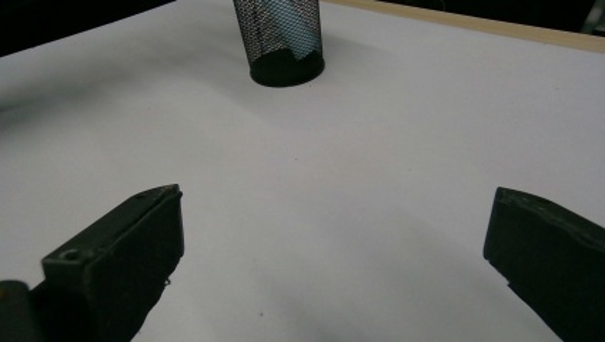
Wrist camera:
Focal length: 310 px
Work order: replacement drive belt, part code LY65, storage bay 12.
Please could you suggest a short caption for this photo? Robot gripper facing a tabletop
is the surface at (x=303, y=223) closer than 10 centimetres to the camera
Answer yes or no. No.
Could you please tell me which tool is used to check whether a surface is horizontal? A spirit level
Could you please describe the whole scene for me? A black mesh holder stands on a white tabletop near the top of the view, with something light blue visible through its mesh. Two dark gripper fingers reach in from the left and right sides. The rest of the tabletop is mostly bare, with a few tiny specks and soft shadows.
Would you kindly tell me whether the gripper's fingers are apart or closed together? They are apart.
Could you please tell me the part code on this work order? LY65
